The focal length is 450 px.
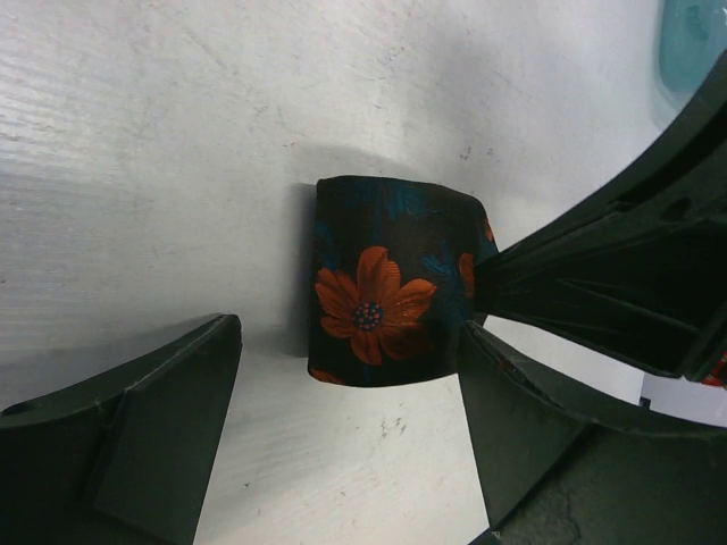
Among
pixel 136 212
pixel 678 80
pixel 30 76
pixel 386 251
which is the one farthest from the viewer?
pixel 678 80

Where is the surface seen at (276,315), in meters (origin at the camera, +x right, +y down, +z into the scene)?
(-0.031, 0.014, 0.166)

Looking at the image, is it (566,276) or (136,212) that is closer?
(136,212)

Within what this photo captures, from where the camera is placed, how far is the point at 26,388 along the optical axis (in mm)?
112

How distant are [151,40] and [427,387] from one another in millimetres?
203

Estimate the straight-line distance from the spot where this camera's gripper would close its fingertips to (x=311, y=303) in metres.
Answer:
0.018

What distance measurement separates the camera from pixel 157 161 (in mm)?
126

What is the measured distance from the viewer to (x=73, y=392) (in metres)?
0.084

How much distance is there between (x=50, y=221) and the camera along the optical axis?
11.0 cm

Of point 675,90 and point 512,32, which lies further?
point 675,90

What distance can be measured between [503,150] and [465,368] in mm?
177

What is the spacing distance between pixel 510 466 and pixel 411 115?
15.8cm

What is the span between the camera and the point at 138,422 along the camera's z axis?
0.275 ft

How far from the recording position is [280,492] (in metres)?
0.181

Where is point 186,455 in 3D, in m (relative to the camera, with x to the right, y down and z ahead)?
(-0.042, 0.043, 0.107)

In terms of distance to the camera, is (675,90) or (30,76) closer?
(30,76)

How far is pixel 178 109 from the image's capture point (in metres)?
0.128

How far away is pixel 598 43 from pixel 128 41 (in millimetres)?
365

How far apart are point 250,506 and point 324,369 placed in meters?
0.066

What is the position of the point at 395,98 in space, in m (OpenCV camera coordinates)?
(0.015, -0.078, 0.194)

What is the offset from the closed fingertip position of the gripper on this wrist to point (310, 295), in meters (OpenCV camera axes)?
(-0.015, -0.010, 0.024)

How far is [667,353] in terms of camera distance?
15.8 centimetres

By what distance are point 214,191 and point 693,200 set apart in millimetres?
144

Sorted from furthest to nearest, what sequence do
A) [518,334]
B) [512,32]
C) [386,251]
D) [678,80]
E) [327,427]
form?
1. [678,80]
2. [518,334]
3. [512,32]
4. [327,427]
5. [386,251]

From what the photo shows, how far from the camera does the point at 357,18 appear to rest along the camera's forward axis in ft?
0.561

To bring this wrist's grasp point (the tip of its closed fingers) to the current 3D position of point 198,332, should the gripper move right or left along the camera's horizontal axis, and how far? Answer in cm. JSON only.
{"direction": "left", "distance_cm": 4.1}

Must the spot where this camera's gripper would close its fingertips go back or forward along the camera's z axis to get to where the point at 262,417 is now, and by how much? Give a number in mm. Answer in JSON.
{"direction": "forward", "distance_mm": 19}
